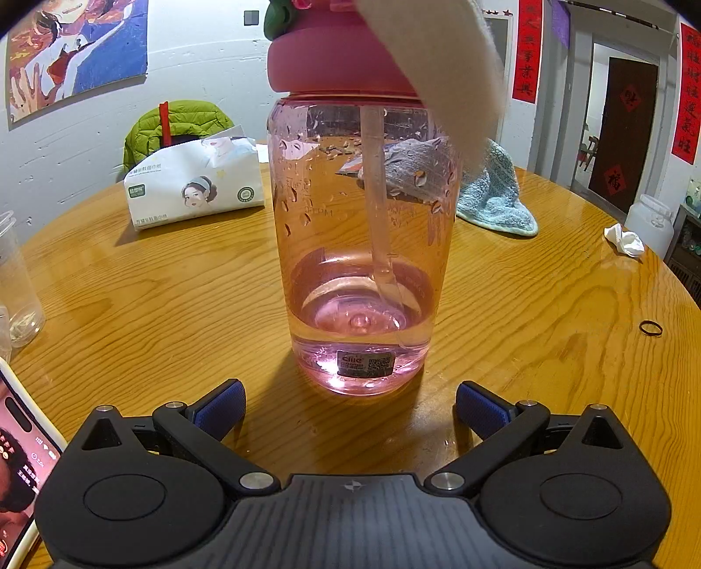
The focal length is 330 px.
**How far from the camera would you say the round wooden table @ (132, 298) is? (in cm) A rough figure will do. Leave out the unit. Write 'N/A' for anything that's not in the picture.**
21

**Give the pixel coordinates of a tissue pack. Write 'N/A' for anything that's not in the picture.**
(193, 188)

**Which is farther from the spot the photo was taken from, pixel (371, 414) or the crumpled tissue? Write 'N/A' for anything that's not in the picture.**
crumpled tissue

**Locate the blue cloth and estimate the distance from the camera (cm). Write 'N/A' for anything that's not in the picture.**
(500, 193), 33 cm

